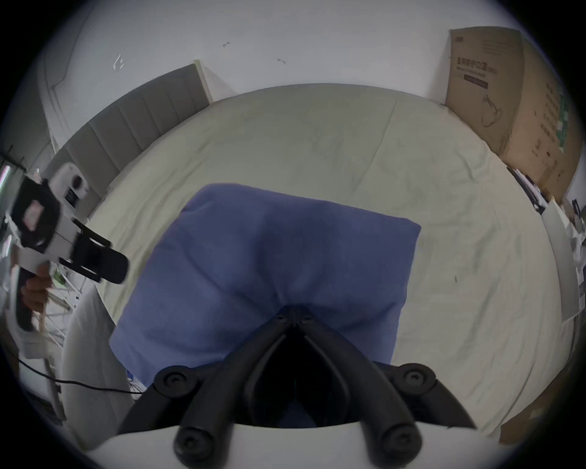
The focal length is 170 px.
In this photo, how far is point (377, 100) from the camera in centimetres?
41.6

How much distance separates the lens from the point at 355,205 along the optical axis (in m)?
0.173

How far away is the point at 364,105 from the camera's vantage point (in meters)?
0.377

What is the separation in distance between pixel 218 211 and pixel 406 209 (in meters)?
0.207

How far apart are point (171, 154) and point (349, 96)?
604mm

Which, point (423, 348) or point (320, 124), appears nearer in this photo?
point (423, 348)

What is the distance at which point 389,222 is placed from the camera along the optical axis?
0.150 meters

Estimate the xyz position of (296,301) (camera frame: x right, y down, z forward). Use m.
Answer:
(0.003, 0.051, 0.127)

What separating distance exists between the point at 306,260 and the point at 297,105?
1.582ft

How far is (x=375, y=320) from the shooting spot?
109mm

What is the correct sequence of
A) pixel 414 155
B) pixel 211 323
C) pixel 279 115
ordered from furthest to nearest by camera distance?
pixel 279 115 > pixel 414 155 > pixel 211 323

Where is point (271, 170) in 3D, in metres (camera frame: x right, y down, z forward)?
(-0.029, -0.090, 0.229)

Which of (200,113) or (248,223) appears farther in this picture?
(200,113)

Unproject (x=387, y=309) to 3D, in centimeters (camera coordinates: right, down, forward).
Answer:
(7.2, 5.7, 11.2)

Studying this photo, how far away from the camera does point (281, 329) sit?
7.7 centimetres

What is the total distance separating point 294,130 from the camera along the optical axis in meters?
0.301

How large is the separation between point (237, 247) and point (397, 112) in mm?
515

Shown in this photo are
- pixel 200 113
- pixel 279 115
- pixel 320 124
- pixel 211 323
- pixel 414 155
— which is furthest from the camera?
pixel 200 113

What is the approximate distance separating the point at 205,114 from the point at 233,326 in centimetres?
92.2

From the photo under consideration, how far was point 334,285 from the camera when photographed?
12.9cm

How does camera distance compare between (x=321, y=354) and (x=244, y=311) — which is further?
(x=244, y=311)

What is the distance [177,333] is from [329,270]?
0.481 ft

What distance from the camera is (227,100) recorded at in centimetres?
78.2
